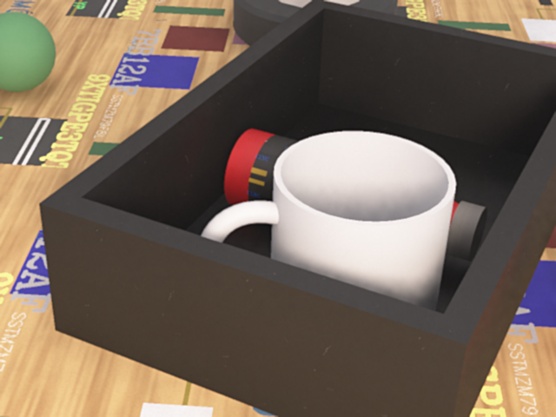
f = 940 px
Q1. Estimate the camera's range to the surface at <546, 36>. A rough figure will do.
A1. 802 mm.

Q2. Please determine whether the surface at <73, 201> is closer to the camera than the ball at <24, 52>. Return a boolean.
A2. True

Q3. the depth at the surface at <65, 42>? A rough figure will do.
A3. 760 mm.

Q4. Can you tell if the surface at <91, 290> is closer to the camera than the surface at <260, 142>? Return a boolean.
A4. True

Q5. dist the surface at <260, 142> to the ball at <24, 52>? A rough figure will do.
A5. 213 mm.

